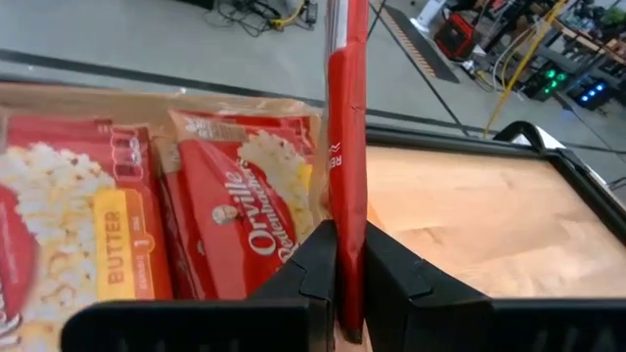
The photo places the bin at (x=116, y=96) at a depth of 18.3 cm.
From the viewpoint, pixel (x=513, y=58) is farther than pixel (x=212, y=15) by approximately 200.6 cm.
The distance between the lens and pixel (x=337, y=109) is 9.8 cm.
